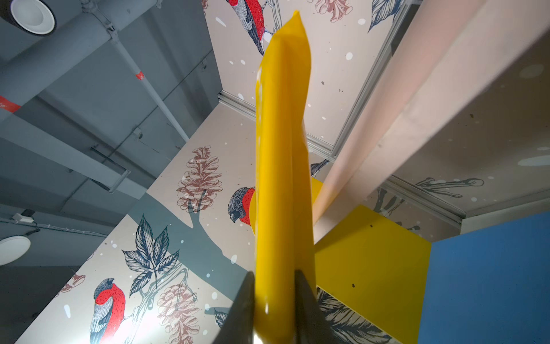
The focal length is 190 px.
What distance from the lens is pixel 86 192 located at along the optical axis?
247.1cm

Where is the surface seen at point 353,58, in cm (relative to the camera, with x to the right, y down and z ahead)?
(18.6, -23.9, 44.7)

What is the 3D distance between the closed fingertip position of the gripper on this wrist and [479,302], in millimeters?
374

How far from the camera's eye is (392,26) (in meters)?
0.346

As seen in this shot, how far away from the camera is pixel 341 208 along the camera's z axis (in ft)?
0.396

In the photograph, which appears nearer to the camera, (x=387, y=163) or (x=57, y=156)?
(x=387, y=163)

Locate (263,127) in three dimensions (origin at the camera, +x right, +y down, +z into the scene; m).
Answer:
(-0.005, -0.018, 0.086)

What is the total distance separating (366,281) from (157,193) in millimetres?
683

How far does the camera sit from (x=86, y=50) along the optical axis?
4.097 ft

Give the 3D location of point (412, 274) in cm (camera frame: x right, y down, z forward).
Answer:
(28.3, 20.0, 39.3)

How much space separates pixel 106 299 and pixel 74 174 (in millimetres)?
2539

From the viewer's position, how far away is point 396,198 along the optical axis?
66.0 centimetres

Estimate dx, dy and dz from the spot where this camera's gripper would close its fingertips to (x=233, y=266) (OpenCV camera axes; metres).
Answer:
(-0.124, 0.226, 0.500)

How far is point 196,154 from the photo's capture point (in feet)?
2.442

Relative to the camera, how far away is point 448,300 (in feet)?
1.069

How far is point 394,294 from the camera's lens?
0.376 meters

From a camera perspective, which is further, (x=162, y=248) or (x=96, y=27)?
(x=96, y=27)

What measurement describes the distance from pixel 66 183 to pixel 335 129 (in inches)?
120.98

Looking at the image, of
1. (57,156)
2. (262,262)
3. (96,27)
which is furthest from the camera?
(57,156)

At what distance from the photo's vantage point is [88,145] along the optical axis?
2.240 m

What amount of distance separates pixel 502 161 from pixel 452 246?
240 millimetres

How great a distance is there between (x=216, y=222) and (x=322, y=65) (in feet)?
1.788

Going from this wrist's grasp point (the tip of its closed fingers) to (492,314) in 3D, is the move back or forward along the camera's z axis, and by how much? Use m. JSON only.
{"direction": "forward", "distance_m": 0.163}

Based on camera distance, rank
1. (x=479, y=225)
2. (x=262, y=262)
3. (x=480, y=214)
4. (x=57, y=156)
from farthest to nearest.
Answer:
(x=57, y=156), (x=480, y=214), (x=479, y=225), (x=262, y=262)

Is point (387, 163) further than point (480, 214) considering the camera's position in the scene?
No

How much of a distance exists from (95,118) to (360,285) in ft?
9.661

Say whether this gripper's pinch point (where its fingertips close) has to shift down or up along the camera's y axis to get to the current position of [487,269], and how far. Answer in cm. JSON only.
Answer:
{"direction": "down", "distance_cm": 8.9}
